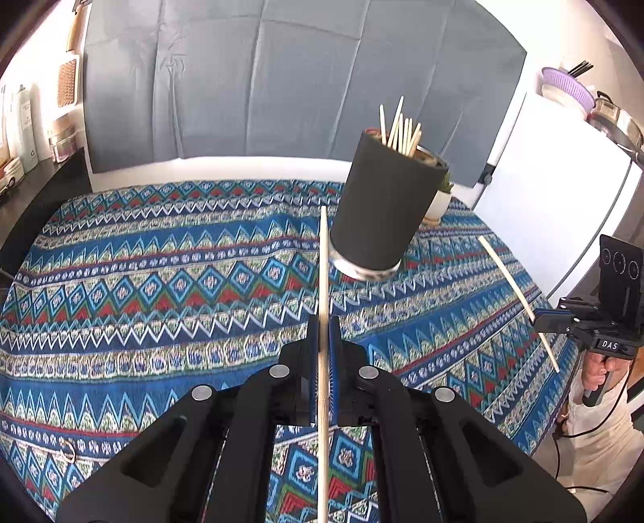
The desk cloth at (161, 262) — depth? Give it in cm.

The desk cloth at (161, 262) sits 25.6 cm from the camera.

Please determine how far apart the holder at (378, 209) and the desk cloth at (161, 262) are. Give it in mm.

distance from the holder at (378, 209) to the desk cloth at (161, 262) is roughly 261 mm

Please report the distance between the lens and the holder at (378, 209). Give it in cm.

From where the picture was taken, the holder at (378, 209) is about 25.8 cm away.

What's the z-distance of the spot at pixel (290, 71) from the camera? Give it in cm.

Seen from the camera, the spot at pixel (290, 71) lies at a depth of 38.0 cm.

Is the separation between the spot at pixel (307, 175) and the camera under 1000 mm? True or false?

True

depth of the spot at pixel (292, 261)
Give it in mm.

The spot at pixel (292, 261) lies at roughly 304 mm from the camera.

